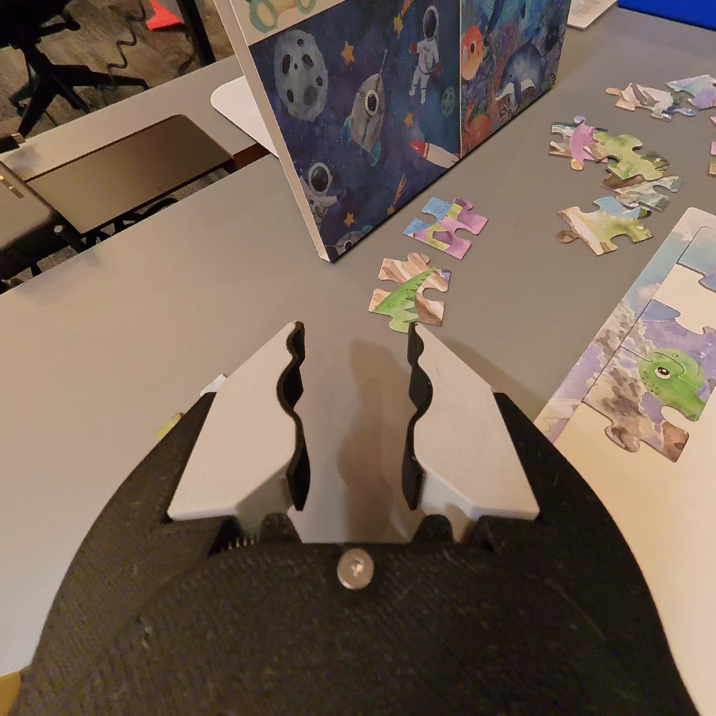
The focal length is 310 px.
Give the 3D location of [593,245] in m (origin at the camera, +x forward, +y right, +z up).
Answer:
(0.212, 0.165, 0.079)

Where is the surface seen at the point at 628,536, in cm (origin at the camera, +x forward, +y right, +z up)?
(13.9, 12.4, -8.1)

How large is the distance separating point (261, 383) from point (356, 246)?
0.16 metres

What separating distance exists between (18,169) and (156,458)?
0.37 metres

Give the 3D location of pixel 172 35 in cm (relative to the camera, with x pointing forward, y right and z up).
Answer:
(193.9, -115.7, 202.2)

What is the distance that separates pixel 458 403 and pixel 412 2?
0.726 ft

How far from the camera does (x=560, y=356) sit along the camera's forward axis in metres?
0.18

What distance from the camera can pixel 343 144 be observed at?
17.8cm

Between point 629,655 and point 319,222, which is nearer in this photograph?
point 629,655

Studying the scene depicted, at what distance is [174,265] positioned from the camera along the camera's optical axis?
0.22 m

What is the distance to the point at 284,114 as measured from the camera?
14.9 centimetres

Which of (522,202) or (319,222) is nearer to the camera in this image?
(319,222)

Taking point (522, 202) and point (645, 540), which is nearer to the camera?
point (645, 540)

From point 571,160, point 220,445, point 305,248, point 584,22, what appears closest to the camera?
point 220,445

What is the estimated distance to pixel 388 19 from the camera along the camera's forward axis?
0.533 ft

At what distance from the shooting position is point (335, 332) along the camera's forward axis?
0.632 feet

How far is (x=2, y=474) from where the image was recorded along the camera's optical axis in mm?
164

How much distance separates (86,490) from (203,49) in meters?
1.98

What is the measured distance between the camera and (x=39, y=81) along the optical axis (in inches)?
53.08

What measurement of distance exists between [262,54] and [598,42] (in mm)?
418

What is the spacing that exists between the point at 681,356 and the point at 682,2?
17.68 inches

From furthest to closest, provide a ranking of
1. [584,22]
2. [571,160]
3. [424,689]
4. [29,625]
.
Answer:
[584,22]
[571,160]
[29,625]
[424,689]

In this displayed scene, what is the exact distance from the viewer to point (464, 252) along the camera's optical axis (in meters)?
0.21
